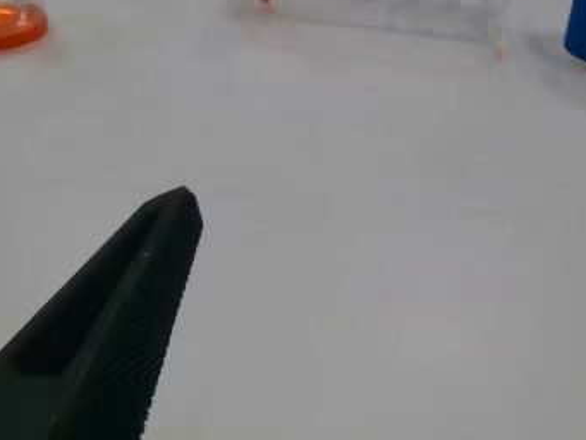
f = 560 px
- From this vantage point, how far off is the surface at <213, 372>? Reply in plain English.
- Approximately 254 millimeters.
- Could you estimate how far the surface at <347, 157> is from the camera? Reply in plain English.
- 368 millimeters.
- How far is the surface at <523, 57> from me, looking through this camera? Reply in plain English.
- Roughly 480 millimeters from the viewpoint.
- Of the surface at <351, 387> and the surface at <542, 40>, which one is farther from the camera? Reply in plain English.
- The surface at <542, 40> is further.
